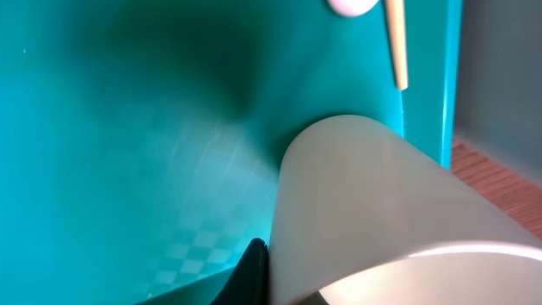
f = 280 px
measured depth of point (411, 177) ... 71 millimetres
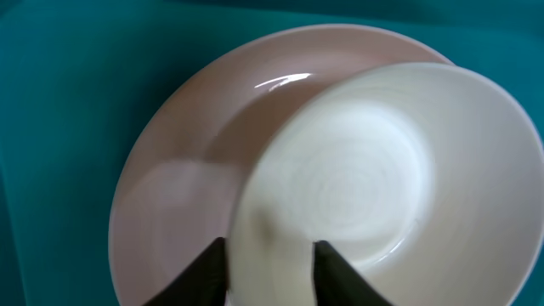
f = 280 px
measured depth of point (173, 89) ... 120 millimetres
